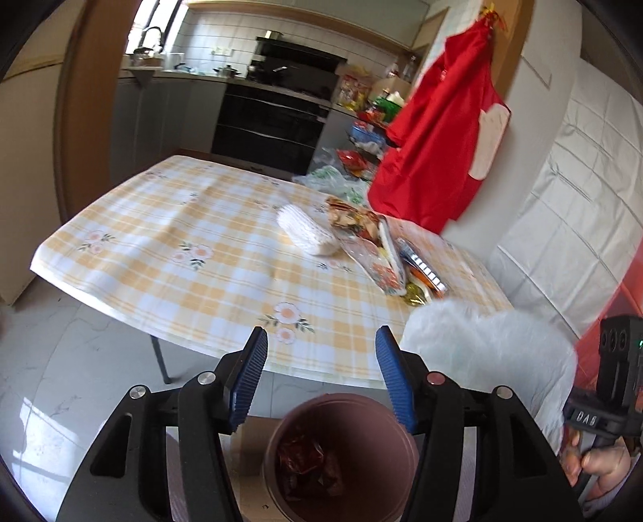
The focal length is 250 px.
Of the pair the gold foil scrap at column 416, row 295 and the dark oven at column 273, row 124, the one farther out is the dark oven.
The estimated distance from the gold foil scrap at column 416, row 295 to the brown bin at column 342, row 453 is thirty-eight centimetres.
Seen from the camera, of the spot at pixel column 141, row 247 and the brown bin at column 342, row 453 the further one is the brown bin at column 342, row 453.
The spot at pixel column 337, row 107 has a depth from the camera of one hundred sixty-nine centimetres.
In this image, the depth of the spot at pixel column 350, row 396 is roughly thirty-nine centimetres.
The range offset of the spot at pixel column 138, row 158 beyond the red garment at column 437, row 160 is fifty-six centimetres.
